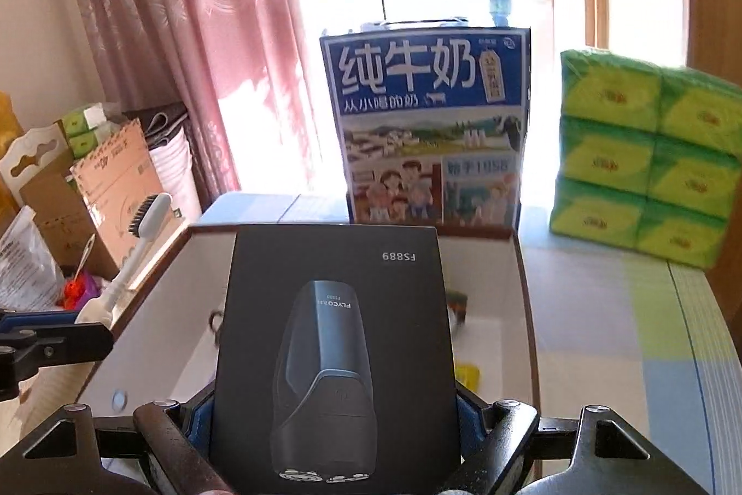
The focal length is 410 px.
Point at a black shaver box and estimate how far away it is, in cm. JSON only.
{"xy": [336, 333], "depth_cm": 11.9}
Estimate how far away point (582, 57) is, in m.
0.353
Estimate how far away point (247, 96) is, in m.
1.420
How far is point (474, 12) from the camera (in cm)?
141.0
